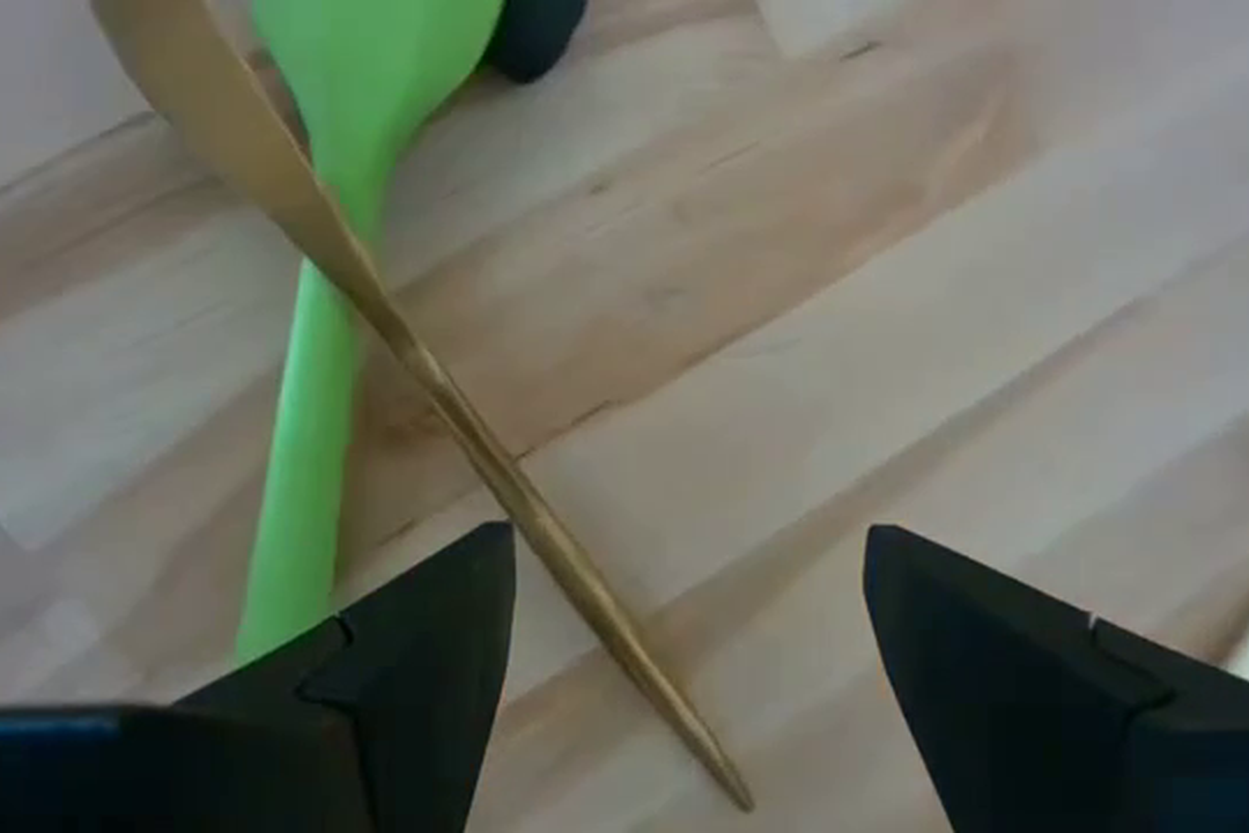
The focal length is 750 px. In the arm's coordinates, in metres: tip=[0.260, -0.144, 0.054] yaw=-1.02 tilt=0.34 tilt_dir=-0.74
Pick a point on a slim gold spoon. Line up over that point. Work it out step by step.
Slim gold spoon: pixel (459, 417)
Spot straight below the gripper: (600, 462)
Gap right in the picture ~ -0.027 m
Gap up in the picture ~ 0.011 m
Picture right, in the arm's axes = (cos(yaw), sin(yaw)) = (cos(-1.02), sin(-1.02)) = (0.523, -0.852)
Picture up, in the arm's axes = (-sin(yaw), cos(yaw)) = (0.852, 0.523)
Move = gap right * picture right + gap up * picture up = -0.027 * (0.523, -0.852) + 0.011 * (0.852, 0.523) = (-0.005, 0.029) m
Target = tip + move = (0.260, -0.144) + (-0.005, 0.029) = (0.255, -0.115) m
Distance to move = sqrt((-0.005)**2 + 0.029**2) = 0.029 m
Lined up before moving (within 0.02 m)? 0.029 >= 0.02, so no
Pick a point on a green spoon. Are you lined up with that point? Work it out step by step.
Green spoon: pixel (329, 348)
Spot straight below the gripper: (600, 462)
Gap right in the picture ~ -0.049 m
Gap up in the picture ~ 0.027 m
Picture right, in the arm's axes = (cos(yaw), sin(yaw)) = (cos(-1.02), sin(-1.02)) = (0.523, -0.852)
Picture up, in the arm's axes = (-sin(yaw), cos(yaw)) = (0.852, 0.523)
Move = gap right * picture right + gap up * picture up = -0.049 * (0.523, -0.852) + 0.027 * (0.852, 0.523) = (-0.003, 0.056) m
Target = tip + move = (0.260, -0.144) + (-0.003, 0.056) = (0.257, -0.088) m
Distance to move = sqrt((-0.003)**2 + 0.056**2) = 0.056 m
Lined up (within 0.02 m)? 0.056 >= 0.02, so no
